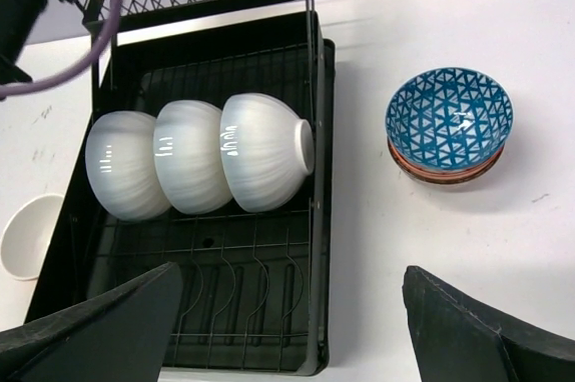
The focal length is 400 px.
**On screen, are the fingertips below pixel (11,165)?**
Yes.

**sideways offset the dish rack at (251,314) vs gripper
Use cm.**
Left: 5 cm.

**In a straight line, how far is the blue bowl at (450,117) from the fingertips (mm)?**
355 mm.

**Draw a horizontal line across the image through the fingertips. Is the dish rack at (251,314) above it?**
No.

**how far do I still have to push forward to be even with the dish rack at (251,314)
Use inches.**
4 in.

